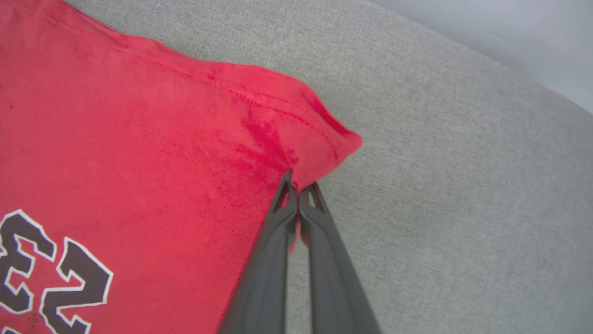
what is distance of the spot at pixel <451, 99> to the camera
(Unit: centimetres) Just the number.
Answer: 17.9
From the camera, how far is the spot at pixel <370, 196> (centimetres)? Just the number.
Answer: 16.8
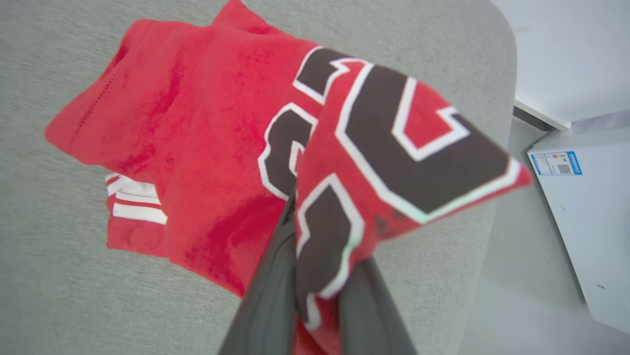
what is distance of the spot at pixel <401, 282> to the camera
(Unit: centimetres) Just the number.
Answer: 22.5
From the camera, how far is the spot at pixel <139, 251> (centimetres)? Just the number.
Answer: 16.6
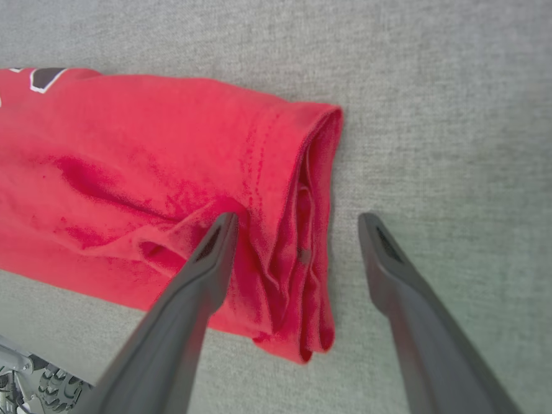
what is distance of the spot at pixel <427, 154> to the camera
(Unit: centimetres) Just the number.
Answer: 10.0
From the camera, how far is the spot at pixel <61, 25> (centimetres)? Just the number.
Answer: 18.5
